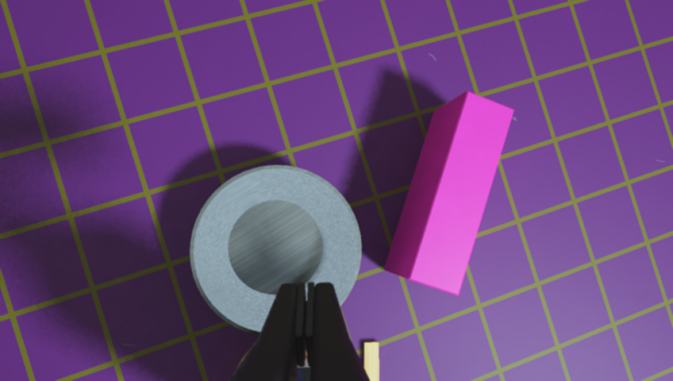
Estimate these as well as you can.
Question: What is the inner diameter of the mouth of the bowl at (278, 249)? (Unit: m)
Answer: 0.093

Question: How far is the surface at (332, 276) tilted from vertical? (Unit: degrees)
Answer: 32

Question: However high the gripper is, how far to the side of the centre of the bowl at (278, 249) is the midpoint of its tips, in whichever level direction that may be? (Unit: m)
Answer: 0.008

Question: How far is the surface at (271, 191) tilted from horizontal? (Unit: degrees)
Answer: 56

